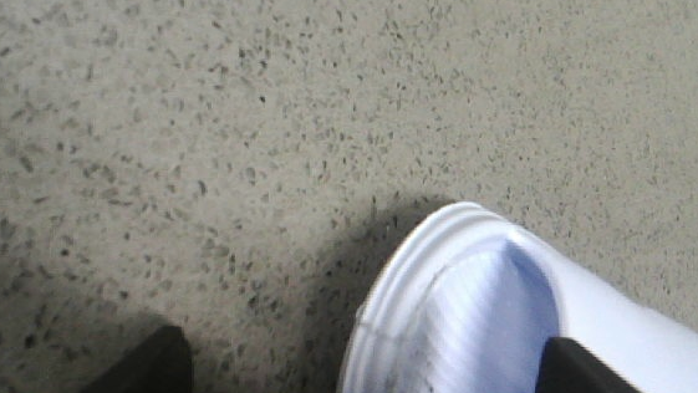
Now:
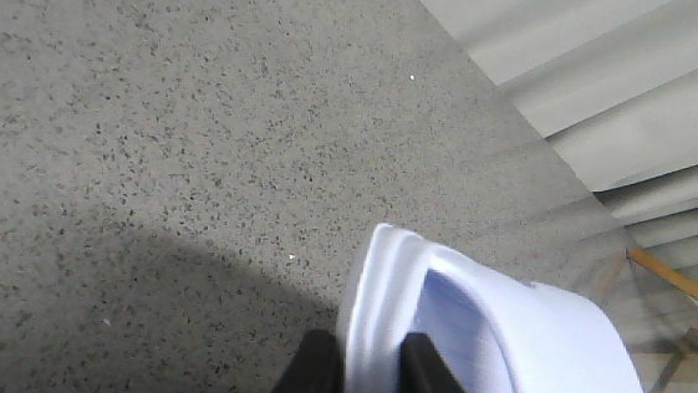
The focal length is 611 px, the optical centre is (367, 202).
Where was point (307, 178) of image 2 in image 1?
[666, 289]
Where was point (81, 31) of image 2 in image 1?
[514, 80]
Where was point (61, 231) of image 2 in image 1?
hidden
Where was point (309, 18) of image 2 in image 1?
[692, 96]
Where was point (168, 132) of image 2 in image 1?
[562, 208]
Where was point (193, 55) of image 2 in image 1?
[594, 122]
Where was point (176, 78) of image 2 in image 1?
[577, 147]
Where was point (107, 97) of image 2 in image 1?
[522, 158]
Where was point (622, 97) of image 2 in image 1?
out of view
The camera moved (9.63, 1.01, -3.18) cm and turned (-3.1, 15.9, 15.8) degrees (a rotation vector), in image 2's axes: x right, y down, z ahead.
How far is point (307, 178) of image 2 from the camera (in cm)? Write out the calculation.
In image 1: (666, 289)
Lens distortion: small
Without the rotation = (666, 289) rotated by (3.1, -15.9, -15.8) degrees = (484, 195)
Shift in x = 484 - 307 = 177 px
Pixels from centre = 484 - 367 = 117 px
Depth = (focal length × move right - pixels from centre × move ahead) / shift = (611 × 9.63 - 117 × (-3.18)) / 177 = (5883.93 - (-372.06)) / 177 = 6255.99 / 177 = 35.3 cm
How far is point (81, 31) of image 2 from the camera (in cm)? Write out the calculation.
In image 1: (514, 80)
Lens distortion: small
Without the rotation = (514, 80) rotated by (3.1, -15.9, -15.8) degrees = (302, 36)
Shift in x = 302 - 81 = 221 px
Pixels from centre = 302 - 367 = -65 px
Depth = (focal length × move right - pixels from centre × move ahead) / shift = (611 × 9.63 - (-65) × (-3.18)) / 221 = (5883.93 - 206.7) / 221 = 5677.23 / 221 = 25.7 cm
